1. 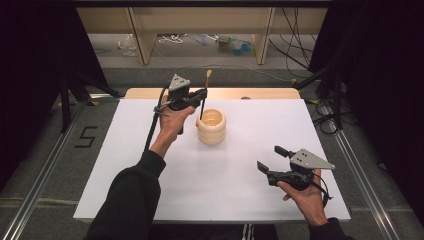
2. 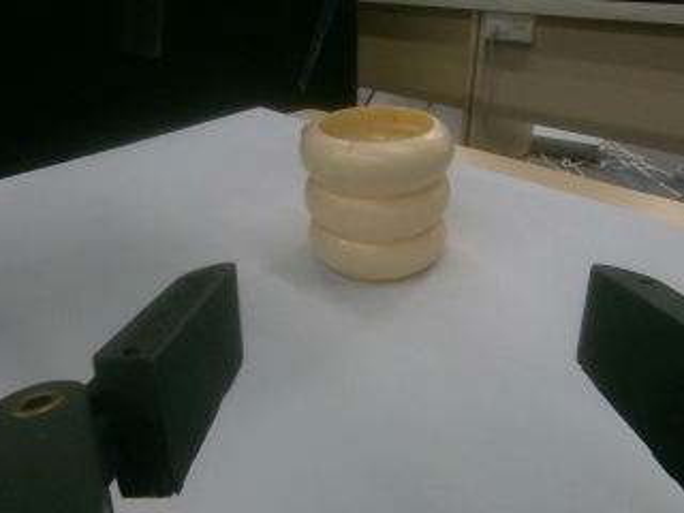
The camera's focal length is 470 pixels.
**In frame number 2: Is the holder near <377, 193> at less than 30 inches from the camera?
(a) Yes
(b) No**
(a)

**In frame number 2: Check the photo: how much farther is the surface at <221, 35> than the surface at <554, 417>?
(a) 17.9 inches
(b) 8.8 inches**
(a)

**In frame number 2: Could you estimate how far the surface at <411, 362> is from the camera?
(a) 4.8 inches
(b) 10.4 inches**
(b)

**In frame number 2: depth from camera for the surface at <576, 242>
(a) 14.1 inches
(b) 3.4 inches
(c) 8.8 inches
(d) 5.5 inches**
(a)

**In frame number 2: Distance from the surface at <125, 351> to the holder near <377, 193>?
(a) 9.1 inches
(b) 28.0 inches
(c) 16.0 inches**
(a)

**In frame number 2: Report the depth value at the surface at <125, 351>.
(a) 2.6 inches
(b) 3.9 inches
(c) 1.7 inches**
(a)

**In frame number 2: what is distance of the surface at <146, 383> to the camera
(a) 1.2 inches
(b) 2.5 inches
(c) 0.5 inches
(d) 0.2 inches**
(b)

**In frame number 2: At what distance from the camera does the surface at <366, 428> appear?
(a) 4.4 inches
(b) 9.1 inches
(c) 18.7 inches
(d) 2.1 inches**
(b)

